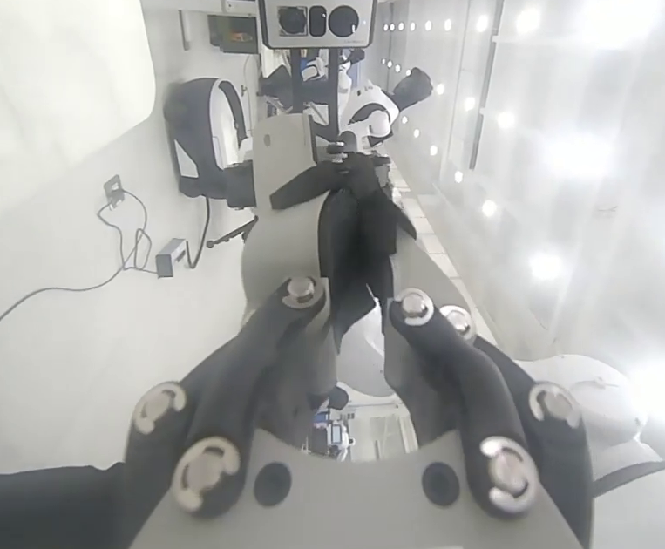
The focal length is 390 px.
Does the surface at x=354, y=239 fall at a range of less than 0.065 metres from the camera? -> no
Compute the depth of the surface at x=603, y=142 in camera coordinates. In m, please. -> 4.294 metres
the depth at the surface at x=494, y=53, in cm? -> 555.0 centimetres
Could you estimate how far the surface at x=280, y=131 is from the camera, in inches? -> 5.9 inches
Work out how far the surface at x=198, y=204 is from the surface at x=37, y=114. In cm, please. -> 246.1 centimetres
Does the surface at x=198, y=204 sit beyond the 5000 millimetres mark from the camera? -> no
